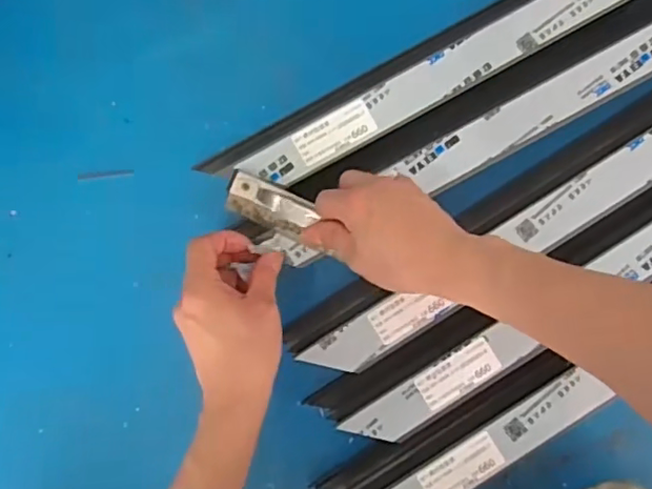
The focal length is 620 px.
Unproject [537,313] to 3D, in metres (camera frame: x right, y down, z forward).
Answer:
(0.131, 0.041, 0.375)

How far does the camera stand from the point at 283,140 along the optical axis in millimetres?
538

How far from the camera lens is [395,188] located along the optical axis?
1.479 ft

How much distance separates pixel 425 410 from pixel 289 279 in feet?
0.54

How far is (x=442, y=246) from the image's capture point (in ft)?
1.37

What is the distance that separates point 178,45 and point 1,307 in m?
0.30

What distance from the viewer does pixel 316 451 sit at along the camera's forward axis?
58.3 cm

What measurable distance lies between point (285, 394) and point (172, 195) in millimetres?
211

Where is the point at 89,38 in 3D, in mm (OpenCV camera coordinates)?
(-223, -199, 591)

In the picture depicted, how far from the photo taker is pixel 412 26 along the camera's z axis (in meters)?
0.55

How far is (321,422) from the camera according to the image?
0.58m

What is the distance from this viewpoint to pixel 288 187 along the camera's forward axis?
53.2cm

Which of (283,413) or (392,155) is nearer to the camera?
(392,155)

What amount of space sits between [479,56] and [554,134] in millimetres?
94

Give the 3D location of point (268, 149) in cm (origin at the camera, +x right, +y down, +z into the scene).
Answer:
(-4.8, -8.5, 54.0)

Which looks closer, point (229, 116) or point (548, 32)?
point (548, 32)

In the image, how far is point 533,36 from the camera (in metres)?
0.51

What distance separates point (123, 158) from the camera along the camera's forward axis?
59.5 cm

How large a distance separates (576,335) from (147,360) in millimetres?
397

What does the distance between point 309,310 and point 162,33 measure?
0.968 ft

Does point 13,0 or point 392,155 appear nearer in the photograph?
point 392,155
